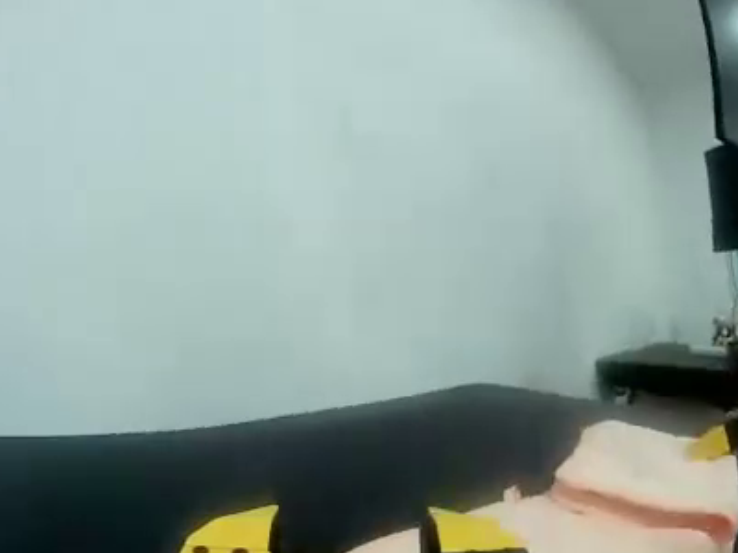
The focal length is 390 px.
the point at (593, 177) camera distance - 1093 mm
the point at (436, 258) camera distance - 706 mm
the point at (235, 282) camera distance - 494 mm
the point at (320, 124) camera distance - 583 mm
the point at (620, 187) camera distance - 1239 mm
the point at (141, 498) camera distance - 227 mm
